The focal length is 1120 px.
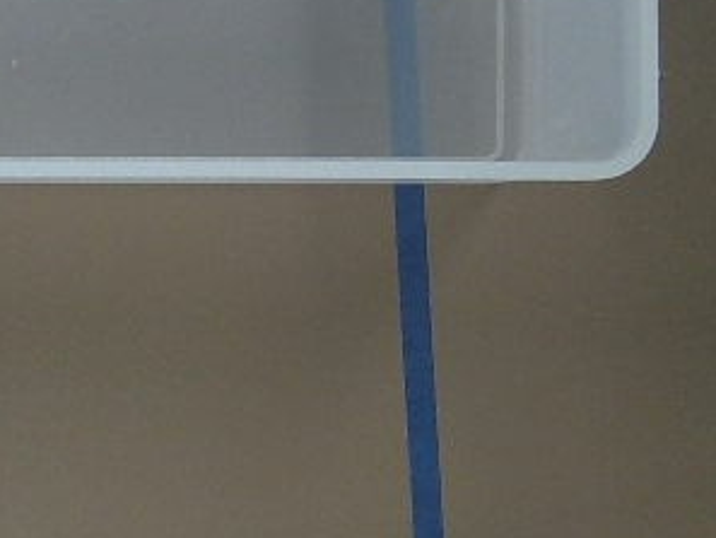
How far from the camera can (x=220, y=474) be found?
14.56 inches

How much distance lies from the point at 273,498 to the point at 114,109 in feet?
0.459

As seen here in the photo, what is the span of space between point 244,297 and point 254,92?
0.223ft

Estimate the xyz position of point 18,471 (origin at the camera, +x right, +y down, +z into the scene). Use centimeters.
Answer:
(-11.4, 6.8, 36.4)

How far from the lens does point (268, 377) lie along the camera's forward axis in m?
0.372

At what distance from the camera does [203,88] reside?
1.217 feet

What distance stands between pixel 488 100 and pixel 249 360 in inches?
4.59

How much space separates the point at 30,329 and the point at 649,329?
205 mm

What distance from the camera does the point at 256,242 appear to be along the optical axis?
372 millimetres

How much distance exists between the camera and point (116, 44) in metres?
0.369

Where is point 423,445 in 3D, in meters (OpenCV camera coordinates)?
(0.021, 0.059, 0.376)

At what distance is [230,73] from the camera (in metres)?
0.372

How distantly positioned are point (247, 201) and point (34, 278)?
0.075m

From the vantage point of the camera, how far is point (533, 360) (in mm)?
380

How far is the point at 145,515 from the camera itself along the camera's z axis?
367 mm

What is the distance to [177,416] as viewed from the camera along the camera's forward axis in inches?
14.52

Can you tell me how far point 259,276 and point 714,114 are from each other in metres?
0.158

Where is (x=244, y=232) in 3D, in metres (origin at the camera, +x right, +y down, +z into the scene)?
(-0.038, -0.012, 0.372)
